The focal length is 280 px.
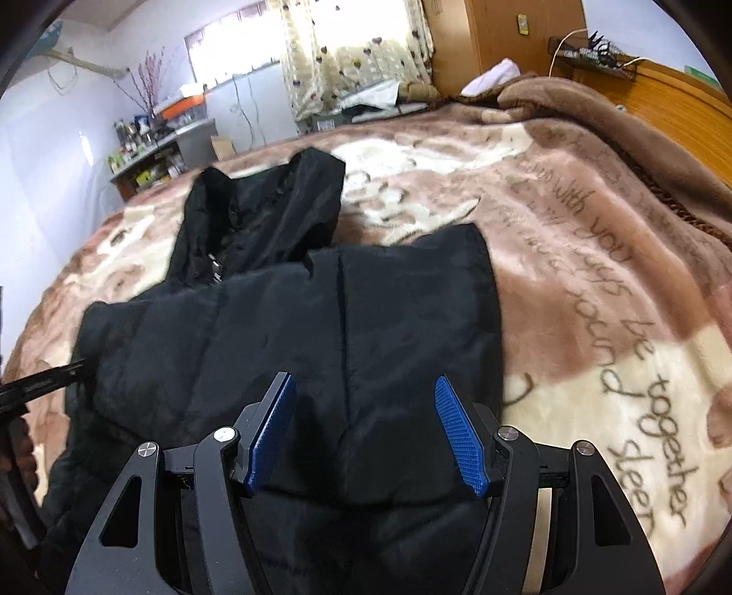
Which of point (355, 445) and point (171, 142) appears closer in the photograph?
point (355, 445)

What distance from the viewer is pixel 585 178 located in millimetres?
273

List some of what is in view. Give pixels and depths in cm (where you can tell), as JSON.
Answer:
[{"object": "jacket", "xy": [320, 330], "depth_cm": 16.5}, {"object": "wooden headboard", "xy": [677, 96]}]

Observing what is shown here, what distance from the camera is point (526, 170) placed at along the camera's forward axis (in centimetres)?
39.2

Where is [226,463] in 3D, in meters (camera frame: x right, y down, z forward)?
(-0.038, 0.043, 0.062)

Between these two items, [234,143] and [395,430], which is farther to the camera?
[234,143]

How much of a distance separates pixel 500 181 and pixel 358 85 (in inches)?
59.38

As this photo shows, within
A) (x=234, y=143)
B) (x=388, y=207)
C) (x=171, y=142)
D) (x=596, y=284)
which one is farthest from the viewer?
(x=234, y=143)

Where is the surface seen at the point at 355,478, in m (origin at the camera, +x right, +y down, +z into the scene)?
(-0.004, 0.088, 0.126)

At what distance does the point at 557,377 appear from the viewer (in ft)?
0.570

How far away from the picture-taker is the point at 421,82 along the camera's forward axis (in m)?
1.226

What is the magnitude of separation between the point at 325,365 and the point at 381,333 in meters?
0.037

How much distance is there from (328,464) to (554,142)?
570 millimetres

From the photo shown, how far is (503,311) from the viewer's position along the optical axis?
0.224 meters

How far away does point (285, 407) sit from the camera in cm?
10.1

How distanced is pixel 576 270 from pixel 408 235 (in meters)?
0.198

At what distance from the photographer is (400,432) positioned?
13.3 centimetres

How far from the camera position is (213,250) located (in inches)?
12.79
